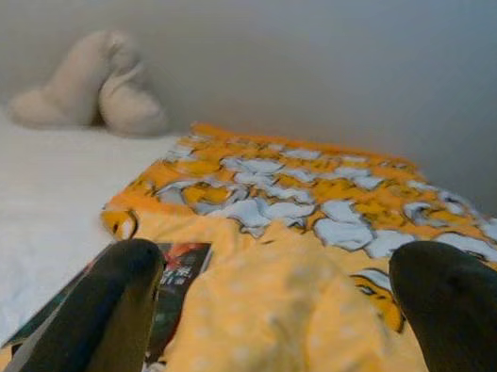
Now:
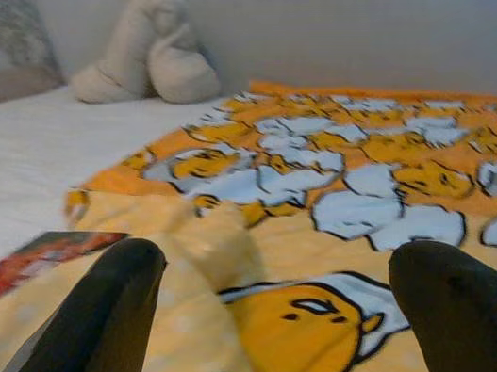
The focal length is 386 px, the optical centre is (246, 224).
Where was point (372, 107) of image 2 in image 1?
[305, 156]
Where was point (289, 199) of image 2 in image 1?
[293, 223]
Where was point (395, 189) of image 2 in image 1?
[360, 219]
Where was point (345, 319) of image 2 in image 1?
[384, 297]
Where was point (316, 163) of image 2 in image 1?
[291, 197]
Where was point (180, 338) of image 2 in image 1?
[348, 294]
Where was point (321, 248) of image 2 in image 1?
[338, 256]
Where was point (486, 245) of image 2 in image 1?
hidden
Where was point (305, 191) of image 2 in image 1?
[300, 218]
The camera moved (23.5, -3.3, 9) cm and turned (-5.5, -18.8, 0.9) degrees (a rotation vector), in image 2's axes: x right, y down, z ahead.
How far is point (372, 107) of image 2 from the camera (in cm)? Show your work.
Match in image 1: (305, 156)
Lens distortion: small
Without the rotation = (305, 156) rotated by (5.5, 18.8, -0.9) degrees = (449, 104)
Shift in x = 449 - 372 = 77 px
Pixels from centre = 449 - 246 = 203 px
Depth = (focal length × move right - pixels from centre × move ahead) / shift = (386 × 23.5 - 203 × 9) / 77 = (9071 - 1827) / 77 = 7244 / 77 = 94.1 cm
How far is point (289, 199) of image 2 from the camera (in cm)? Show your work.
Match in image 1: (293, 223)
Lens distortion: small
Without the rotation = (293, 223) rotated by (5.5, 18.8, -0.9) degrees = (433, 182)
Shift in x = 433 - 289 = 144 px
Pixels from centre = 433 - 246 = 187 px
Depth = (focal length × move right - pixels from centre × move ahead) / shift = (386 × 23.5 - 187 × 9) / 144 = (9071 - 1683) / 144 = 7388 / 144 = 51.3 cm
